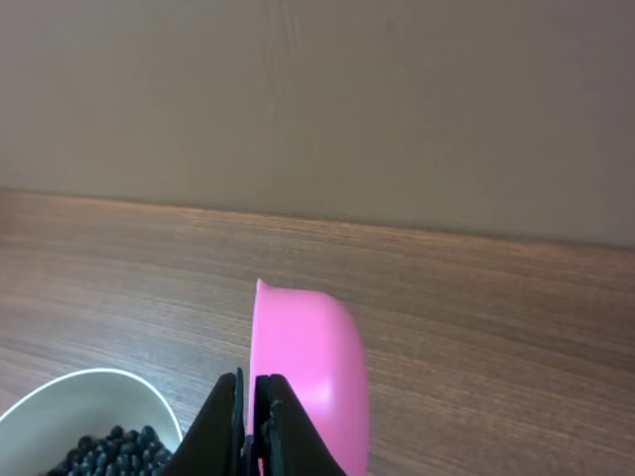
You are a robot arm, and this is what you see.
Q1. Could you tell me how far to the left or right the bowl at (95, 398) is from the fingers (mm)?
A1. left: 116

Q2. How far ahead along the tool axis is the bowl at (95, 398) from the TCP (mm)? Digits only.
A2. 161

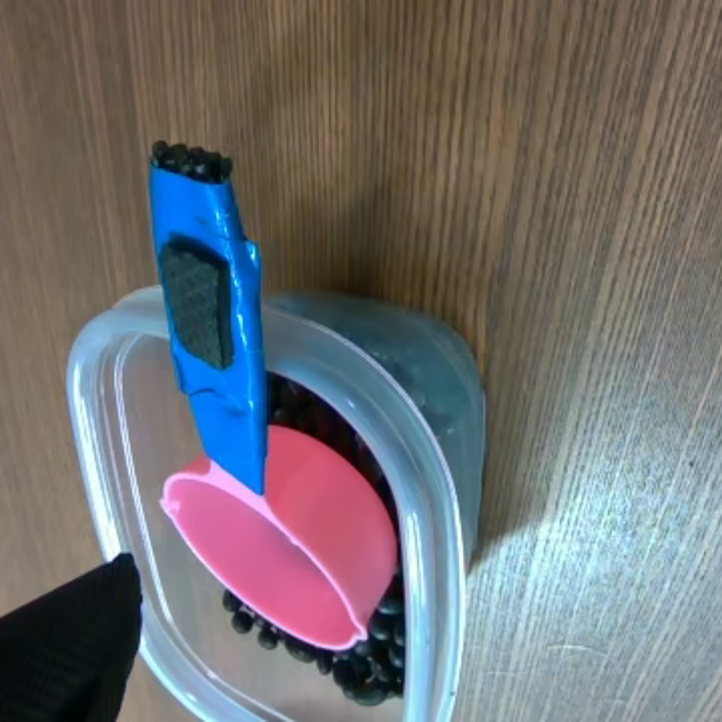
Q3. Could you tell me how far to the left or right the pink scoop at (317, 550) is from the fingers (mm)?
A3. left: 36

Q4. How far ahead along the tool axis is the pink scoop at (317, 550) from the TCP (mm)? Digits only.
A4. 61

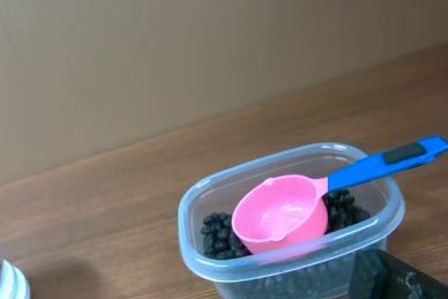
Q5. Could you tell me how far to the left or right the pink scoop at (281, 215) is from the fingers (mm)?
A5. right: 81

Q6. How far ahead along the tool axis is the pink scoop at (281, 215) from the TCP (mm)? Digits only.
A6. 179

